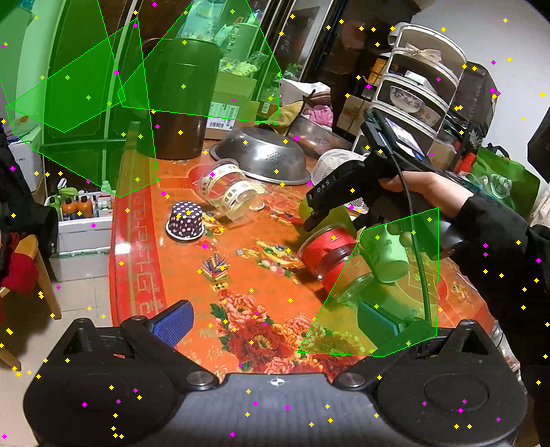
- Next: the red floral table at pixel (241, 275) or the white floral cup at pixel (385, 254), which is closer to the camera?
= red floral table
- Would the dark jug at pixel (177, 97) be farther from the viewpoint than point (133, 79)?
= yes
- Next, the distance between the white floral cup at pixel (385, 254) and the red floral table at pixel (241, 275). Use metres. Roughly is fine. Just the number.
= 0.20
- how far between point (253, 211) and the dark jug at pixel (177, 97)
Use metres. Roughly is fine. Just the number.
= 0.27
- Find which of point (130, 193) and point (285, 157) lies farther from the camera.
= point (285, 157)
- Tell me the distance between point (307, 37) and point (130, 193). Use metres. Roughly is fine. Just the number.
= 1.19
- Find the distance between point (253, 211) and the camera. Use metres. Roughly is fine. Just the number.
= 0.40
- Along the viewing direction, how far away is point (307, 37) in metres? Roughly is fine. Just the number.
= 0.96
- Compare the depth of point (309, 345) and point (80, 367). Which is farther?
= point (309, 345)
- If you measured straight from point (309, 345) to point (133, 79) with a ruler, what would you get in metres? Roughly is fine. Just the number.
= 0.50
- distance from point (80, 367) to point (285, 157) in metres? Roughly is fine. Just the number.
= 0.54
